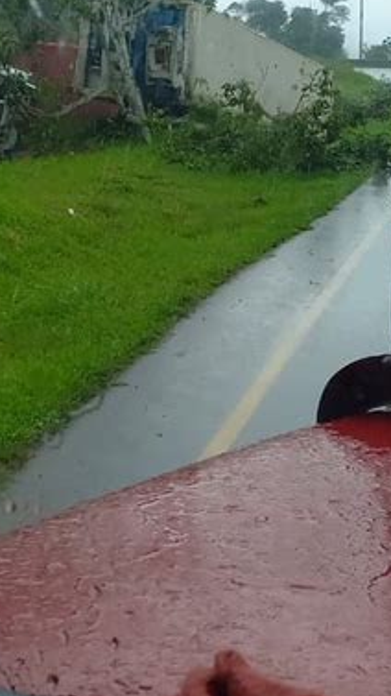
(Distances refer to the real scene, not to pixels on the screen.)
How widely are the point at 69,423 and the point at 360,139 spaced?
16.7 metres

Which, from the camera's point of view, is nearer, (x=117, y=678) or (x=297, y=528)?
(x=117, y=678)

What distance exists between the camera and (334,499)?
3133 millimetres

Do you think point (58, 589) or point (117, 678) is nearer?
point (117, 678)

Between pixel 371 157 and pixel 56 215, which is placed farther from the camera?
pixel 371 157

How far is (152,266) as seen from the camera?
44.7 feet

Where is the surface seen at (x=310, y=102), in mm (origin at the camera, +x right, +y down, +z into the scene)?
(1896, -4032, 24408)

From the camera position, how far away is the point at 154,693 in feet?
7.11

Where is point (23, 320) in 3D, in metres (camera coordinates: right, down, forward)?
(-1.20, -0.19, 10.38)

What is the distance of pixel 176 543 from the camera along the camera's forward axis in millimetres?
2888

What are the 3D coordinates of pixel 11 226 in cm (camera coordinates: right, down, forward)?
(-150, -99, 1210)

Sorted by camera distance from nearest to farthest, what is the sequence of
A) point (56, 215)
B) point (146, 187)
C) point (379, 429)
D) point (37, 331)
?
point (379, 429) → point (37, 331) → point (56, 215) → point (146, 187)

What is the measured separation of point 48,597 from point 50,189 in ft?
34.9

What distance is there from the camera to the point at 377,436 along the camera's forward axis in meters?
3.67

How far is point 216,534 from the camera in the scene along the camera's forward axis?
115 inches

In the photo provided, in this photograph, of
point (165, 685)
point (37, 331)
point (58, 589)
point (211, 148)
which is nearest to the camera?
point (165, 685)

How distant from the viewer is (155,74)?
25482mm

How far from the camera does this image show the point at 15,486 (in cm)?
687

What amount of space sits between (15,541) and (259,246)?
13.3 meters

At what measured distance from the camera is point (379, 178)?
80.0 ft

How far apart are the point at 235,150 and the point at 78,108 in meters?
5.15

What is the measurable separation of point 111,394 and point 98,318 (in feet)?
6.30

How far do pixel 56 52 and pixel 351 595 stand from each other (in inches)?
646
